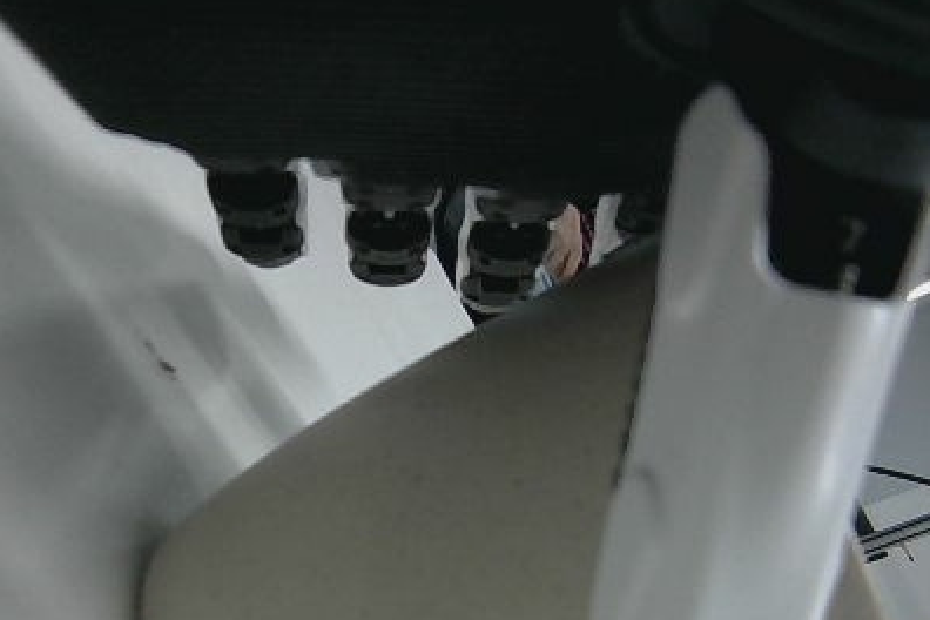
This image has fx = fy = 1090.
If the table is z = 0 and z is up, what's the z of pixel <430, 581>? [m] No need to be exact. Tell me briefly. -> It's 0.06 m up.
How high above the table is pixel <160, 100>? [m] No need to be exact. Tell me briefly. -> Its height is 0.07 m.
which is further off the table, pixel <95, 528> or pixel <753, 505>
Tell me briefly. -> It's pixel <753, 505>.
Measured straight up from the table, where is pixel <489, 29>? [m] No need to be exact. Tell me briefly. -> It's 0.09 m up.
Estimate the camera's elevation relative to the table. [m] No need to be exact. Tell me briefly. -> The camera is at 0.10 m.
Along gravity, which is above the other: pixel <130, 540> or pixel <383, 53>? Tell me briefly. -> It's pixel <383, 53>.
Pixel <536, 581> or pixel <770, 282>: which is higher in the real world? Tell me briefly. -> Pixel <770, 282> is higher.
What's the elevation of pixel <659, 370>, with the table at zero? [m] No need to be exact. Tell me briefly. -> Its height is 0.10 m.
